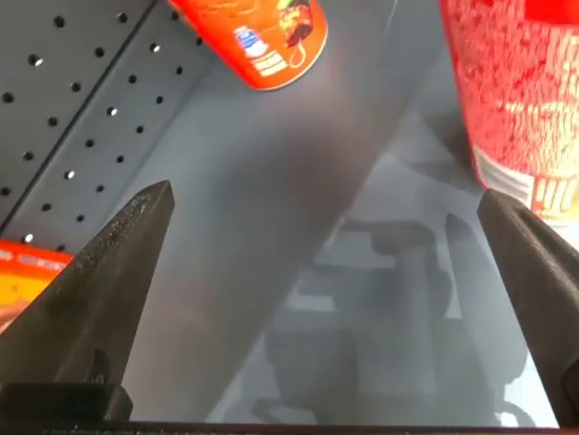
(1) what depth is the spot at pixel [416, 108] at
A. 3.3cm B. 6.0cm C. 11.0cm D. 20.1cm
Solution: D.
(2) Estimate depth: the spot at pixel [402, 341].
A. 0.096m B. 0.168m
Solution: B.
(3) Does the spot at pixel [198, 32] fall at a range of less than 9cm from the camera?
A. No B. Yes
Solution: A.
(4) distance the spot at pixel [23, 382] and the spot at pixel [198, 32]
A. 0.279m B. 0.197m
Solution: B.
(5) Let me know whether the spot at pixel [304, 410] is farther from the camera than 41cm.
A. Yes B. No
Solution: B.
